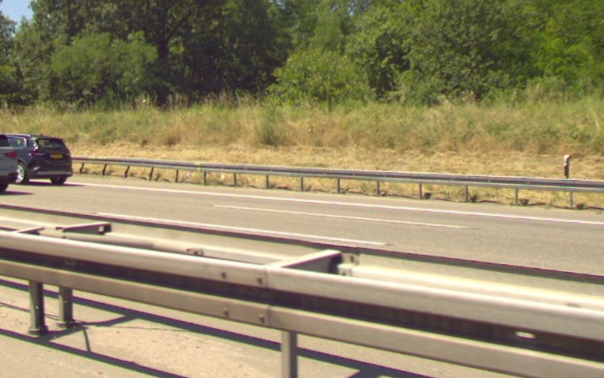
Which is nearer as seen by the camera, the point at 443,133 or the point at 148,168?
the point at 443,133

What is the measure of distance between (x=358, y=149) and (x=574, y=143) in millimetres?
6740

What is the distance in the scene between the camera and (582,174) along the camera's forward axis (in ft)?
77.0

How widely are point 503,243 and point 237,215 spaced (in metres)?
5.40

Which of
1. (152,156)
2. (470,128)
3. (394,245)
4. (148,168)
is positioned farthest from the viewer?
(152,156)

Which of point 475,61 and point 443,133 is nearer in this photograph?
point 443,133

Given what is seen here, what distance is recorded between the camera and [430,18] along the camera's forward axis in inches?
1647

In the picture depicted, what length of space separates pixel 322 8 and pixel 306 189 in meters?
28.9

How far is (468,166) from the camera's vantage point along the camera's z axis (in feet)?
82.1

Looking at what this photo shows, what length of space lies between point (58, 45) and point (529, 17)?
23247 millimetres

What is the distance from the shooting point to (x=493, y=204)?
72.7ft

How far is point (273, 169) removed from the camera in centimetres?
2813

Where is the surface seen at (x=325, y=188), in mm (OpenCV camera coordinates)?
(674, -38, 25441)

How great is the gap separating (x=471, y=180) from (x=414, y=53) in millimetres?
17027

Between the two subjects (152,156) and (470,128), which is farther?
(152,156)

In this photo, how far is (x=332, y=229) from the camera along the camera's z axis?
13.8m

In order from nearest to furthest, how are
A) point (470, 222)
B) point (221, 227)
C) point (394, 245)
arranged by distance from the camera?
point (394, 245), point (221, 227), point (470, 222)

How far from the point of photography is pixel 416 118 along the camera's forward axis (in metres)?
28.0

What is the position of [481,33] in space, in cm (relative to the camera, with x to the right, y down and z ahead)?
(791, -685, 3641)

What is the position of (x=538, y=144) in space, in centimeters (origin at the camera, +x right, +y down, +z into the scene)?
(686, -133, 2462)

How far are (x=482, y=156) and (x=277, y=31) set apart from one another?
77.8 ft

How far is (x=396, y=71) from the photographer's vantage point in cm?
3995

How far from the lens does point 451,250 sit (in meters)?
11.3
